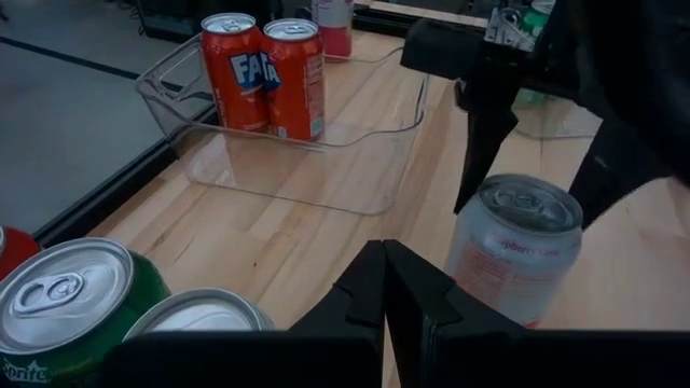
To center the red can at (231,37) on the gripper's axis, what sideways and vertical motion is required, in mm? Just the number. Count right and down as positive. -123, -86
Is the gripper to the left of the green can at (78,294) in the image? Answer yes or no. no
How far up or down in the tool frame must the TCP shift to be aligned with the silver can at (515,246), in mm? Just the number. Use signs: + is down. 27
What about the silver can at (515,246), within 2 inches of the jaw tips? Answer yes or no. no
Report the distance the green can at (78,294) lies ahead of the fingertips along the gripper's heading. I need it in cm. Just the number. 2.3
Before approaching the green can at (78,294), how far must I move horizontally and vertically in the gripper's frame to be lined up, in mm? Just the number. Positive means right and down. -121, 31
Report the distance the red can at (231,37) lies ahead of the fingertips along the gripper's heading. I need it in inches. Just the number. 10.7
